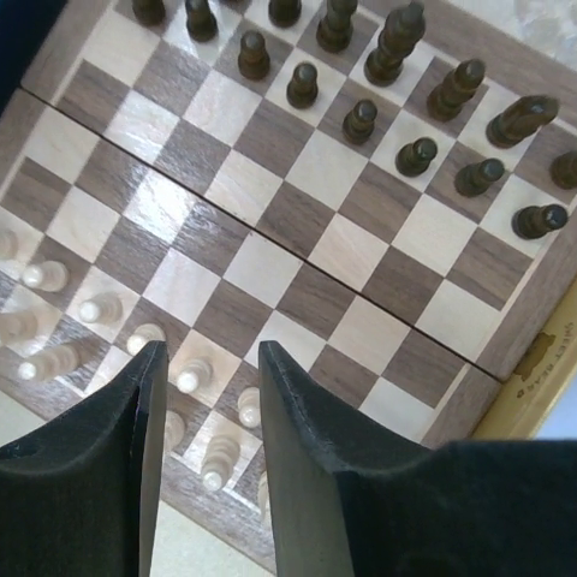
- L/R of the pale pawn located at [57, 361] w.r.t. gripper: Left
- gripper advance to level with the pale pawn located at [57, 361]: 2 inches
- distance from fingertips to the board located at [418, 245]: 6 inches
